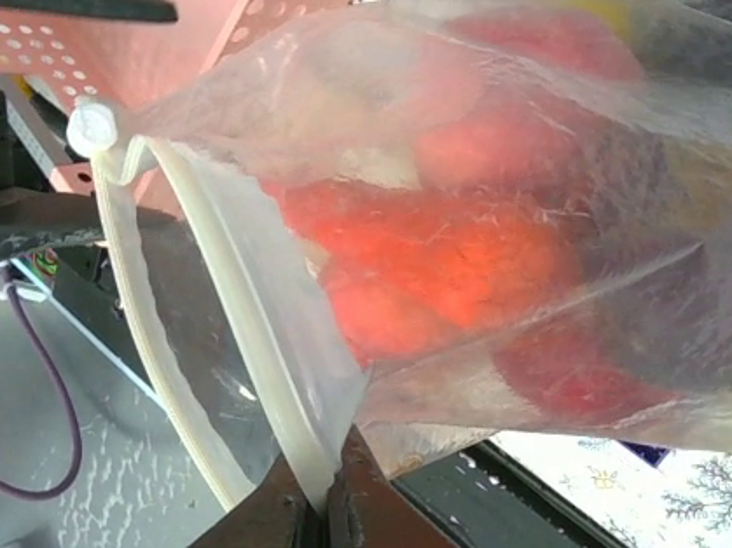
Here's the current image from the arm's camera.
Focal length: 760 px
the spot at 2,500 → the spot at 165,487 length (centimeters): 26.7
depth of the spot at 406,515 (centimeters): 9.3
the spot at 32,416 vs the spot at 661,505 depth delta (centimeters): 30.5
sensor-to-spot at 2,500 distance (centimeters): 70.7
the spot at 46,398/the spot at 165,487 farther from lens: spot at 46,398
